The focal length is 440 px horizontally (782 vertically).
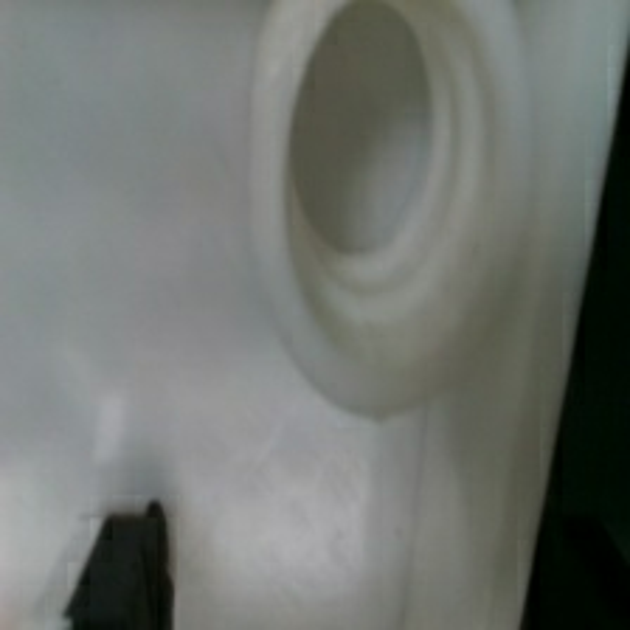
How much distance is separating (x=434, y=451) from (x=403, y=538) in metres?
0.015

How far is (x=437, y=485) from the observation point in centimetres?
8.6

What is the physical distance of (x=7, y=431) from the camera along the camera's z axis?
7.7 centimetres

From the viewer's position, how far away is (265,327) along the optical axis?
8.0 cm

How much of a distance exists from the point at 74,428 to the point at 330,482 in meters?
0.047

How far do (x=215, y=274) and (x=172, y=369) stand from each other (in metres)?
0.013

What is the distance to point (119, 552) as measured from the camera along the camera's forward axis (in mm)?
73

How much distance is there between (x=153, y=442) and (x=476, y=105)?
2.63 inches

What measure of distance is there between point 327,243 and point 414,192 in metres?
0.016

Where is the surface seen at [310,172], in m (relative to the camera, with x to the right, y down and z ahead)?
(-0.002, -0.013, 0.076)

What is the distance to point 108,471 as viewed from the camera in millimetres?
82

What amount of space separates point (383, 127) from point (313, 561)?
51 millimetres

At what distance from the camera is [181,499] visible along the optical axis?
8.5 centimetres

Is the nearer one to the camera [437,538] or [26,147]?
[26,147]

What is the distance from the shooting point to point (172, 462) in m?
0.083

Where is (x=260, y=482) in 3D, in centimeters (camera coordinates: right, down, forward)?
(-1.2, 1.9, 8.7)

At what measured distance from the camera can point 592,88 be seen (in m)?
0.080

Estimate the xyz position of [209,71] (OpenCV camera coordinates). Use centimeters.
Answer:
(-1.7, -2.1, 7.0)

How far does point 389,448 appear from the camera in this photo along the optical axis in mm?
90
